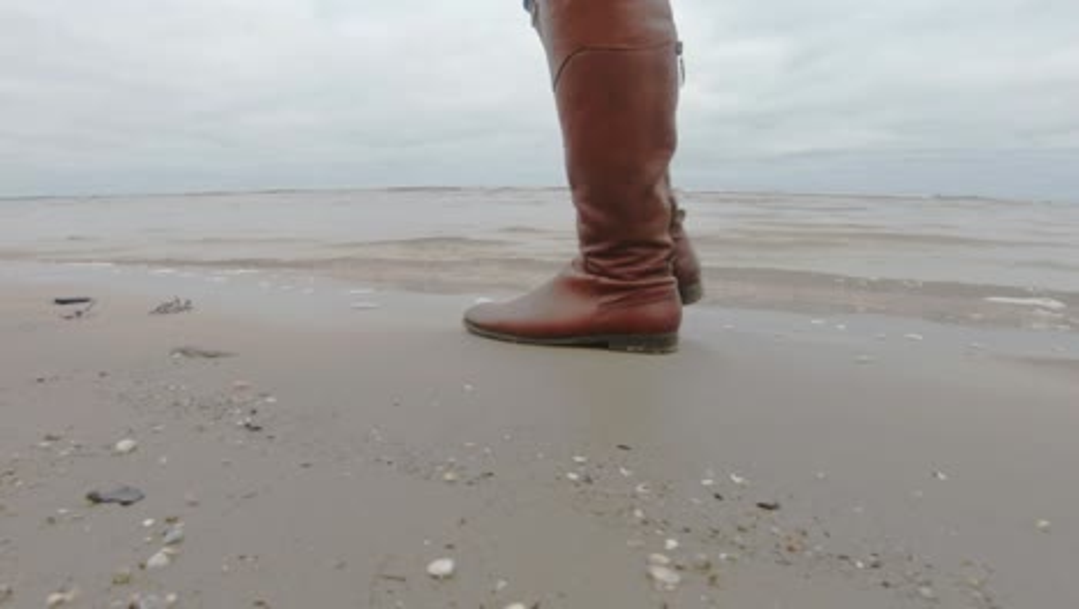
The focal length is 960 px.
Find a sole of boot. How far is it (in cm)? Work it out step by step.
Position in the image: (591, 342)
Edge pixels: (466, 328), (676, 347)
Size in the image = √((676 − 466)² + (347 − 328)²) = 211 px
True size ≈ 27.0 cm
Distance from the camera = focal length × true size / size in the image = 960 × 27.0 / 211 = 122.8 cm
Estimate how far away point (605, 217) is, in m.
1.26
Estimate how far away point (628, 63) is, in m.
1.17
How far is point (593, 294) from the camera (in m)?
1.26
